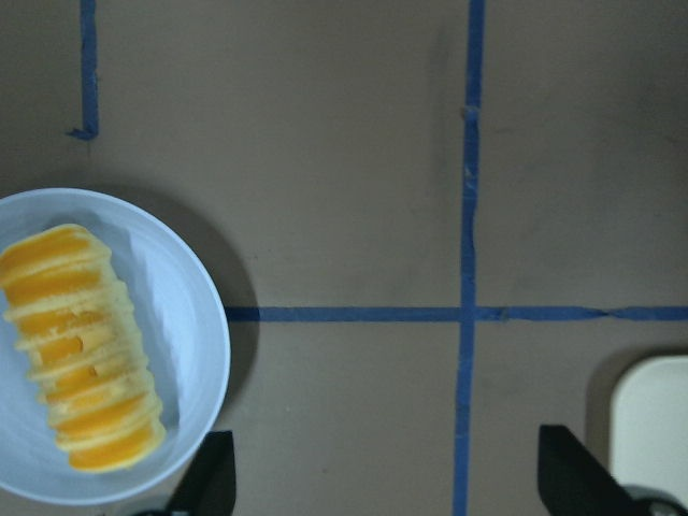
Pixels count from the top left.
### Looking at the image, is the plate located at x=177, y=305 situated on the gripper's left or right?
left

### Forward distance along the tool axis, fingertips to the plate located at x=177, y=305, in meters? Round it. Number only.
0.17

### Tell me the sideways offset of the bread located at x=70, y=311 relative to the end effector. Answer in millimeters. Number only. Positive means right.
-173

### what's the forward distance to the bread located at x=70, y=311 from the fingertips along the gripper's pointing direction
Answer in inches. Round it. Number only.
5

